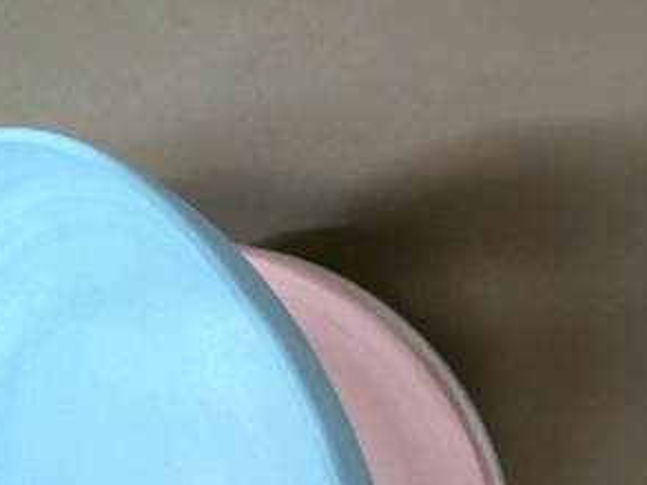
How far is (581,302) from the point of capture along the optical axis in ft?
0.87

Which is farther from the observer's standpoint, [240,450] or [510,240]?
[510,240]

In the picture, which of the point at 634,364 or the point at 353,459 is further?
the point at 634,364

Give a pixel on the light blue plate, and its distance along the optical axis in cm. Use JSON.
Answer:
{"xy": [72, 475], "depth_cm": 19.4}

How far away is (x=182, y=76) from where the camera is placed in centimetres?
32.8

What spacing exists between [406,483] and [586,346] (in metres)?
0.07

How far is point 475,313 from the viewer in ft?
0.93

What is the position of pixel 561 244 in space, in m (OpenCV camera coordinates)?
(0.075, 0.001, 0.265)

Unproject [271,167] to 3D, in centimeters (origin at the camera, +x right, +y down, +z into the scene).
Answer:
(-1.7, -2.6, 31.6)

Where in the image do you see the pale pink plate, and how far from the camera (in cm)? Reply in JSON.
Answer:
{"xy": [415, 450], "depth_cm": 26.2}

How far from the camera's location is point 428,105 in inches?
11.18

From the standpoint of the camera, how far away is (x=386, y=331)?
246 mm

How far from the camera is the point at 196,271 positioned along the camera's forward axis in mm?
161

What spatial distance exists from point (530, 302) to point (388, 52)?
0.10m

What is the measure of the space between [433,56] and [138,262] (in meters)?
0.15

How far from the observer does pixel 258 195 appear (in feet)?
1.05

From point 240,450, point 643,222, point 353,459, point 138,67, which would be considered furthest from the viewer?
point 138,67

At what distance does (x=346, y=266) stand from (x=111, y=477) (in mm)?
136

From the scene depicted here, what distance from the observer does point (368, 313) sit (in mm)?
247
